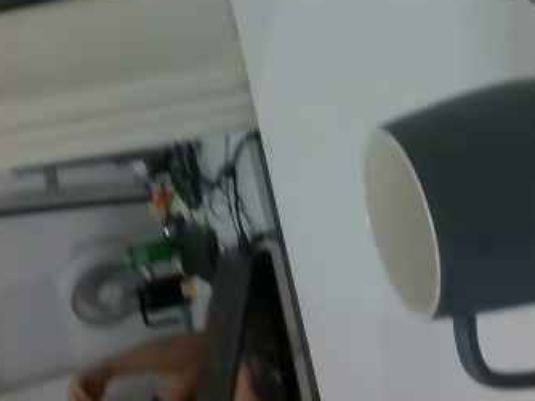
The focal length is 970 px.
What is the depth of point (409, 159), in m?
0.36
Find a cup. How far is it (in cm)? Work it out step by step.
Position in the image: (482, 185)
Endpoints: (474, 93), (508, 386)
Apparent span = √((508 - 474)² + (386 - 93)²) = 295 px
Physical span ≈ 11.6 cm
Distance from the camera = focal length · physical span / apparent span = 970 · 11.6 / 295 = 38.1 cm
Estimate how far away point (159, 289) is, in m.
2.44
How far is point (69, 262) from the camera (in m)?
2.68
